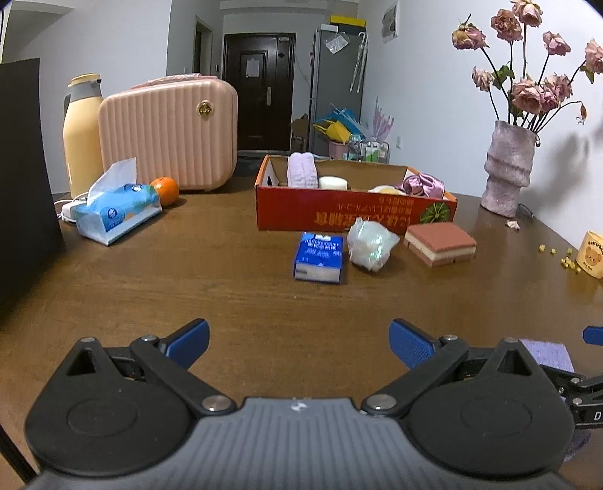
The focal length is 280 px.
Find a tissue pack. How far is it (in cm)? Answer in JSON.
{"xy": [319, 259], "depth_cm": 31.4}
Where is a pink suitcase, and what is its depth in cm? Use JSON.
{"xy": [176, 123], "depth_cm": 47.1}
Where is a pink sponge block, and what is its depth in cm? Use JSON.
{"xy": [438, 244], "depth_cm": 35.2}
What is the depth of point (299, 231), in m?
0.426
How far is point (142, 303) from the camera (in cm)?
26.5
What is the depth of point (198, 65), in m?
3.103
